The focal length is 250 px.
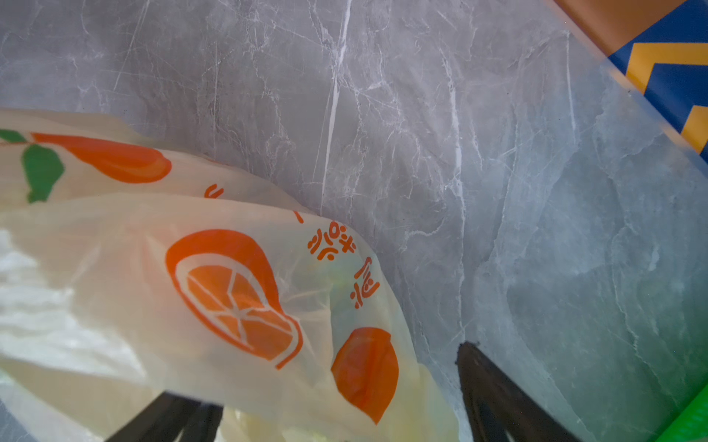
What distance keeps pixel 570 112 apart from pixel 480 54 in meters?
0.11

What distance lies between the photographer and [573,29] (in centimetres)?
26.3

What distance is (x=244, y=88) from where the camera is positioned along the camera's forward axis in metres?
0.25

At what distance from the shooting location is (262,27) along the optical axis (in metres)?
0.26

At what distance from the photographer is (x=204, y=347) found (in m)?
0.08

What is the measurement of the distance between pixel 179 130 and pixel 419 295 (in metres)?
0.27

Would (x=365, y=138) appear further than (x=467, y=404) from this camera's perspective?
Yes

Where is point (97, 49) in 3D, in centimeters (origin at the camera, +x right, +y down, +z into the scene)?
(-25.4, -15.6, 25.1)

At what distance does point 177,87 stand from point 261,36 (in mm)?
97

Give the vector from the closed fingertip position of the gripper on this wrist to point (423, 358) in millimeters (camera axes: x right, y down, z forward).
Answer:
(69, 71, 126)

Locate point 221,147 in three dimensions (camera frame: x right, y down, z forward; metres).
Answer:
(-0.122, -0.060, 0.241)

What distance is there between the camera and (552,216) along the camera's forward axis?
0.24 metres

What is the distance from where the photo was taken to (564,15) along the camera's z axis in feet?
0.87

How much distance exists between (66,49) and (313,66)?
0.25 meters

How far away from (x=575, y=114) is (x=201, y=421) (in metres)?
0.36

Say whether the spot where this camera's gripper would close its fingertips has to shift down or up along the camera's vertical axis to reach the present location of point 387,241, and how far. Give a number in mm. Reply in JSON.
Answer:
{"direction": "up", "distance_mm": 26}

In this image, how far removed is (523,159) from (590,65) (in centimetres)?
12.5

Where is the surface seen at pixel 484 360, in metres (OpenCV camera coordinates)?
(0.044, 0.044, 0.080)

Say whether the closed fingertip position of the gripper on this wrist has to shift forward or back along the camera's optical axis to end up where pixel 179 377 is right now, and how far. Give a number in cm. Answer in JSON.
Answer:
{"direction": "back", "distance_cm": 2.1}

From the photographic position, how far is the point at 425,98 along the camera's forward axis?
0.820 ft

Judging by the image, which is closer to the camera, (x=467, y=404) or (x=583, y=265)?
(x=467, y=404)

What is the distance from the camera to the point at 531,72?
255 millimetres

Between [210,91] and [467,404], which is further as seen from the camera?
[210,91]

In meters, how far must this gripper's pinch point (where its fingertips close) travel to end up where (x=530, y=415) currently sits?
0.06

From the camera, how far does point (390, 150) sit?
24.3 cm
